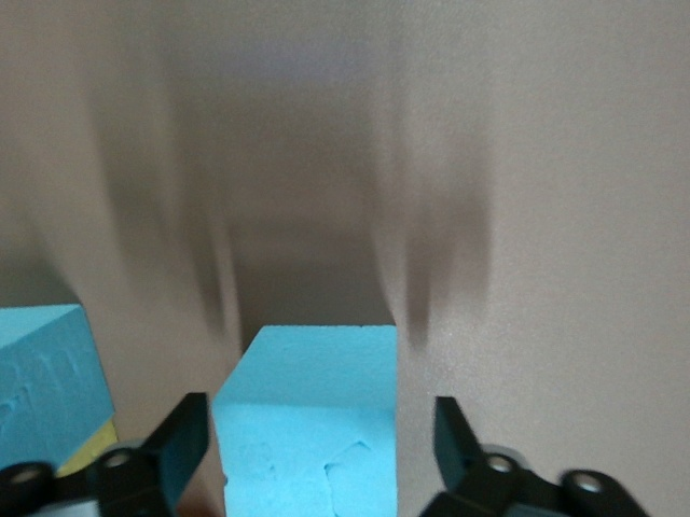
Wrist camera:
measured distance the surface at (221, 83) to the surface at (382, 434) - 13.5 cm.
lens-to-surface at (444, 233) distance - 16.5 cm.
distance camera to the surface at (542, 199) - 15.8 cm.
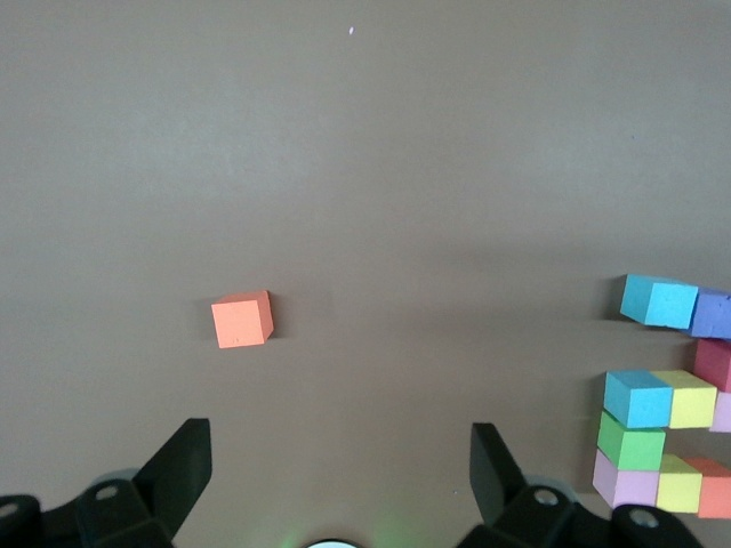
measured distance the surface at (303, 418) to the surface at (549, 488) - 59.2 cm.
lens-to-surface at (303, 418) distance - 66.5 cm.
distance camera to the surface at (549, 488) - 11.2 cm.
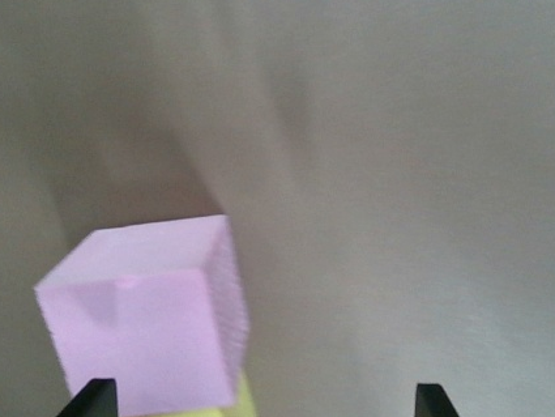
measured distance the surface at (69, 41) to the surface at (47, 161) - 5.4 cm.
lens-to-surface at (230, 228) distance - 23.3 cm.
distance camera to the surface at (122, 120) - 22.2 cm.
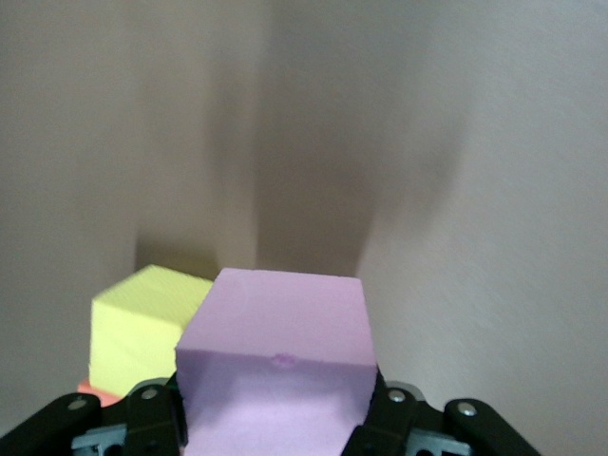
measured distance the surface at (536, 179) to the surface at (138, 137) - 24.1 cm.
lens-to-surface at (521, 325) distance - 20.3 cm.
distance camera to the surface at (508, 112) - 18.2 cm.
